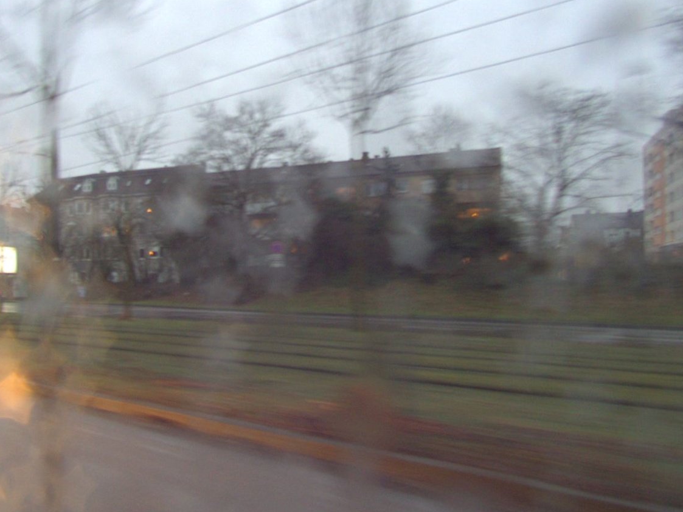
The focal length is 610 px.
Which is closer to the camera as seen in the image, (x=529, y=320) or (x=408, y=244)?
(x=529, y=320)

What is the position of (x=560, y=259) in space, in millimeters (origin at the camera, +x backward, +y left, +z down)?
(-27629, -9275, 189)

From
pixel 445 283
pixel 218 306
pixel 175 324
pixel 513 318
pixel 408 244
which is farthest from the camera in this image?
pixel 218 306

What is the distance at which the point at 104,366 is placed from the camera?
907cm

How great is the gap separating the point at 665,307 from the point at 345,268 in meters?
15.7

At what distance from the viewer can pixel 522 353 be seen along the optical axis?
39.5 feet

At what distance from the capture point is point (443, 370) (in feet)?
31.9

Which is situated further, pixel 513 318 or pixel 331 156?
pixel 331 156

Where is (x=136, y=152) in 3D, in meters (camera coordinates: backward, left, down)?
(-23.10, 8.04, -3.95)

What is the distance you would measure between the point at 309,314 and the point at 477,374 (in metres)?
19.6

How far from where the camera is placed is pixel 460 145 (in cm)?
3828

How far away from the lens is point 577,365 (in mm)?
10142

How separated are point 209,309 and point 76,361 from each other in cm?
2389

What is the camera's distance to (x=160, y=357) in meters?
11.2

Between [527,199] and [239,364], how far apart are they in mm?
23724

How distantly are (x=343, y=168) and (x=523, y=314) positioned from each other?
158ft

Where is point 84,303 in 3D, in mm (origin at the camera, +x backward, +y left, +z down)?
(-46424, 20573, 3697)

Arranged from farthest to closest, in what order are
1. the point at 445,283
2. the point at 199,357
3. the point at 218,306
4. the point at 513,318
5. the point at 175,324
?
1. the point at 218,306
2. the point at 445,283
3. the point at 513,318
4. the point at 175,324
5. the point at 199,357

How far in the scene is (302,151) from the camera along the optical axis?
39568 millimetres

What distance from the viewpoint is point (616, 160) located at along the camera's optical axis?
38.2m

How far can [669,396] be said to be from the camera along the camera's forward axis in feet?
24.7

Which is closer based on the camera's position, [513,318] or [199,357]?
[199,357]

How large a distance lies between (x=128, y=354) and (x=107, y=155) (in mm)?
14210
